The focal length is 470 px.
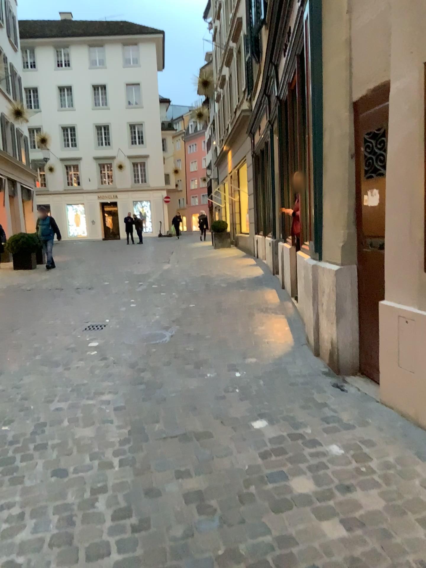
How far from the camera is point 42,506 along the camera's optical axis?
7.05ft

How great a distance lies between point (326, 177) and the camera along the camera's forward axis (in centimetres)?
366

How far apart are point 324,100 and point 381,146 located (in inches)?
30.0

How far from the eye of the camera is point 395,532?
179 centimetres

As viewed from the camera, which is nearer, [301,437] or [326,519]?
[326,519]

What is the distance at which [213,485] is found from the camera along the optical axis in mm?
2203

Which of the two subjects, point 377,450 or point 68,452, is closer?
point 377,450

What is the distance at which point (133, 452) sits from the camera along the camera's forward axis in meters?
2.59

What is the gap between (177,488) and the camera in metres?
2.21

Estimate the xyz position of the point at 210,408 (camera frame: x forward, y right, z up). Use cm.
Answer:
(311, -1, -86)

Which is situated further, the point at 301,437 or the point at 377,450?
the point at 301,437

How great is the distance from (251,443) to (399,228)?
144 centimetres

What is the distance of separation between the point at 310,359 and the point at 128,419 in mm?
1697

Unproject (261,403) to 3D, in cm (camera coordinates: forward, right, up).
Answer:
(312, 33, -83)

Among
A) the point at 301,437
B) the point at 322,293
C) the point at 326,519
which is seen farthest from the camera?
the point at 322,293

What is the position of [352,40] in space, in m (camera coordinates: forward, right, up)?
(3.14, 0.94, 1.58)

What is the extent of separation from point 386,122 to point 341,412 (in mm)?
1788

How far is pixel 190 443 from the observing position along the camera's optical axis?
8.64ft

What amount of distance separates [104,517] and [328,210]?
105 inches

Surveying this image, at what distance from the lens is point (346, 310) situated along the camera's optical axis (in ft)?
11.3

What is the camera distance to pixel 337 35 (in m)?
3.35

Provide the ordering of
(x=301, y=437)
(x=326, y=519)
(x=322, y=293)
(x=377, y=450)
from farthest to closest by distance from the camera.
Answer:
(x=322, y=293) > (x=301, y=437) > (x=377, y=450) > (x=326, y=519)

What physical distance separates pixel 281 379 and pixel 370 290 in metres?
0.95
